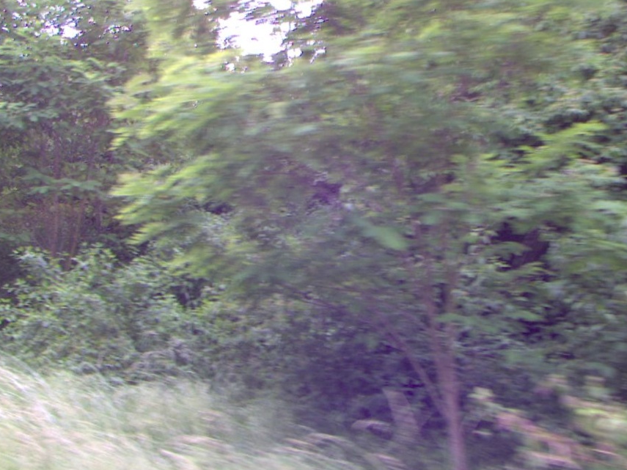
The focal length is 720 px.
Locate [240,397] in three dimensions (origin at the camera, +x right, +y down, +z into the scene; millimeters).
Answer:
(-693, 1486, 6773)

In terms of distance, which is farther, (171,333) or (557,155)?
(171,333)

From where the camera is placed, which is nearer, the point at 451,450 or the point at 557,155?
the point at 557,155

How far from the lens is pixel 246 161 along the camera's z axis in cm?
444

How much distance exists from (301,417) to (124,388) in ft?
5.06

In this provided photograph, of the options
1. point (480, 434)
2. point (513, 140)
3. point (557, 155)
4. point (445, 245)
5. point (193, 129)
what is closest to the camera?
point (513, 140)

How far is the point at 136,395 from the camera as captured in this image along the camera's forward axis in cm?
549

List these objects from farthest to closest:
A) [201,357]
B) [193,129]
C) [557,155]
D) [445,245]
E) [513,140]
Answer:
[201,357]
[557,155]
[445,245]
[193,129]
[513,140]

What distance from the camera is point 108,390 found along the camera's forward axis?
555cm

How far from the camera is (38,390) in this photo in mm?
5587

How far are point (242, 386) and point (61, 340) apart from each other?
1758 millimetres

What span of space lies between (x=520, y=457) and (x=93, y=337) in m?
4.20

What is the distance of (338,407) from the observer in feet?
21.3

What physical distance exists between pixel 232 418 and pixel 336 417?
33.8 inches

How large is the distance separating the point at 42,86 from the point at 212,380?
3.43 m

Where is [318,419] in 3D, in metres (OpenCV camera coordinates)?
(0.04, 1.51, 6.04)

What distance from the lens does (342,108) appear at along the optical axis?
11.7 feet

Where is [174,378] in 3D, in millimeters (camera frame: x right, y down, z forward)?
(-1335, 1331, 6880)

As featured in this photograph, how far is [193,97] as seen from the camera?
3.58 metres

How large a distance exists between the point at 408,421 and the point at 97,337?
10.3ft

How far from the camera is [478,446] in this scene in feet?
18.5

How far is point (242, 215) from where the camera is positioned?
5.30 metres

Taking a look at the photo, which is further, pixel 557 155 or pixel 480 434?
pixel 480 434
